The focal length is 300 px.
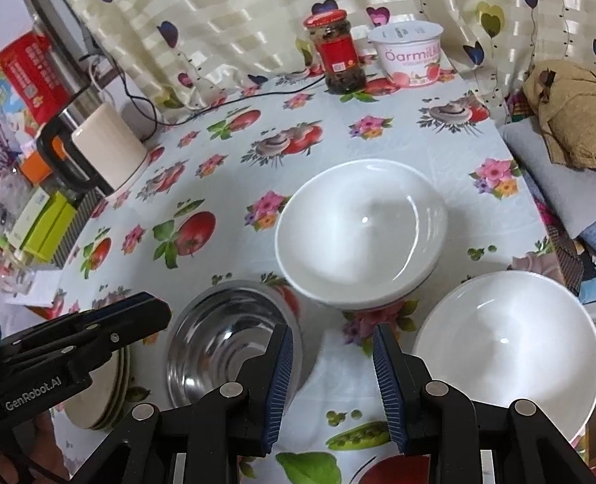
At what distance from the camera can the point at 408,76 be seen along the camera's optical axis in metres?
0.37

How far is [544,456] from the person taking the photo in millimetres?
39

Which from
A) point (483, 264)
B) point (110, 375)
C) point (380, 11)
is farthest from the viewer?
point (380, 11)

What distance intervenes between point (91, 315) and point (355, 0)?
56.9 centimetres

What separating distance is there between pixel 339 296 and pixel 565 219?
1.542 ft

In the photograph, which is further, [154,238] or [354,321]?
[154,238]

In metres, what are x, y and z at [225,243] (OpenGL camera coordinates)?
(-0.081, -0.001, -0.328)

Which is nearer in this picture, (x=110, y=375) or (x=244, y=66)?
(x=110, y=375)

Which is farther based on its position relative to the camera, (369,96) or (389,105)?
(369,96)

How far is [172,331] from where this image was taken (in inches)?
9.12

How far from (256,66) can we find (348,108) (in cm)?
27.0

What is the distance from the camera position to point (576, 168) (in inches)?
13.28

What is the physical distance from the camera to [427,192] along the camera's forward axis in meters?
0.18

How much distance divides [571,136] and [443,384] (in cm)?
50.5

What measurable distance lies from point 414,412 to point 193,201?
39.5cm

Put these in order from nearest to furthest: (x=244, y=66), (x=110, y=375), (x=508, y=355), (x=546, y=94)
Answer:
1. (x=508, y=355)
2. (x=110, y=375)
3. (x=546, y=94)
4. (x=244, y=66)

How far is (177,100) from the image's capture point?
1.982ft

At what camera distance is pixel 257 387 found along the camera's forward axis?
80mm

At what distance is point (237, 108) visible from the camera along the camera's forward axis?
0.55 m

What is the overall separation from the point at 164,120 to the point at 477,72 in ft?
2.30

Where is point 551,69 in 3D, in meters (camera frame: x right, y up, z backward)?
(0.436, 0.321, -0.321)

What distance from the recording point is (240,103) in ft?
1.86

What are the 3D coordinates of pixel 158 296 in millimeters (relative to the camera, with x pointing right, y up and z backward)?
(-167, -62, -324)
